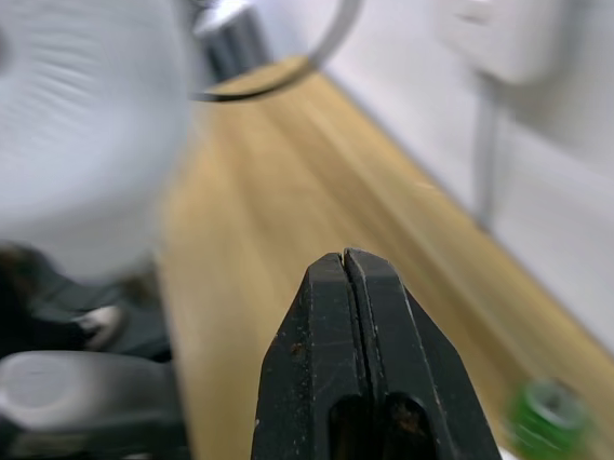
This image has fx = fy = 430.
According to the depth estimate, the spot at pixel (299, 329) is 7.2 cm from the camera.
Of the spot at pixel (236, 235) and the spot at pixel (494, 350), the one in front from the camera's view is the spot at pixel (494, 350).
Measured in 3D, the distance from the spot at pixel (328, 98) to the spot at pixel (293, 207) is 19.7 cm.
